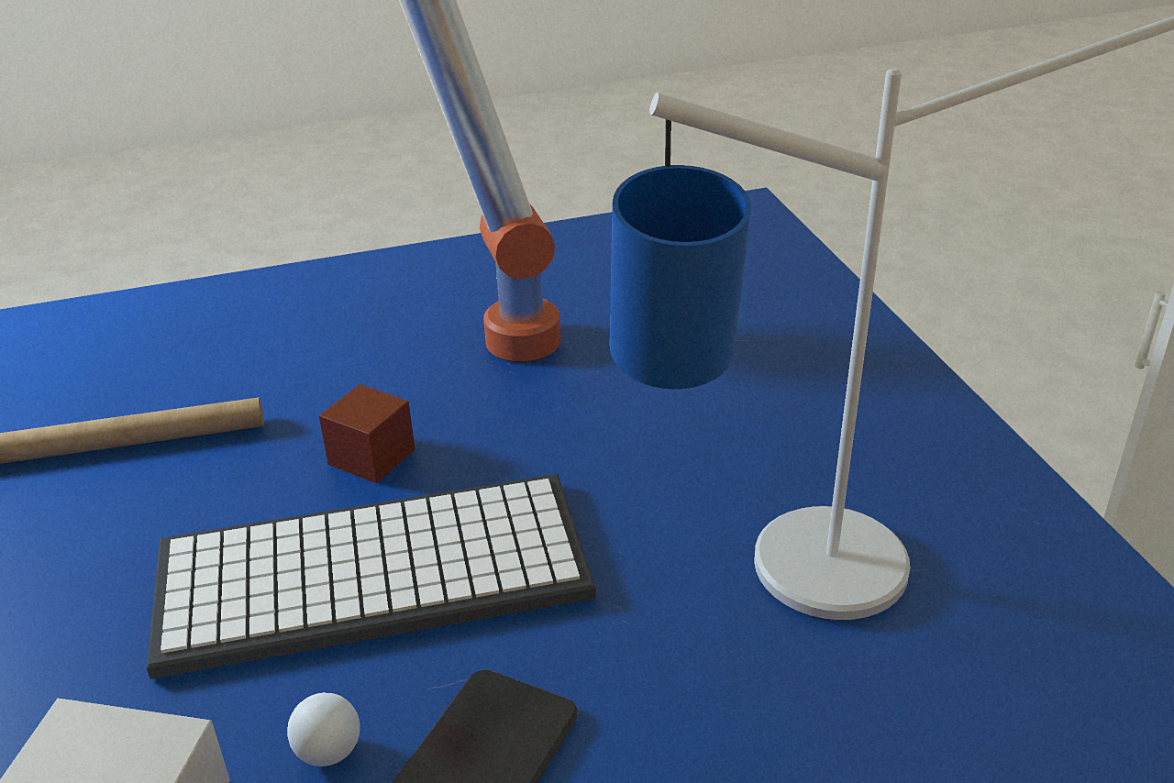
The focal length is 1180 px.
| the cube @ (x=367, y=433) z distance from camera | 0.913 meters |
| the mug @ (x=677, y=281) z distance from camera | 0.623 meters |
| pixel (x=459, y=240) z distance from camera | 1.279 meters |
| the ball @ (x=323, y=729) z distance from camera | 0.695 meters |
| the keyboard @ (x=363, y=574) z distance from camera | 0.832 meters |
| pixel (x=426, y=684) z distance from camera | 0.770 meters |
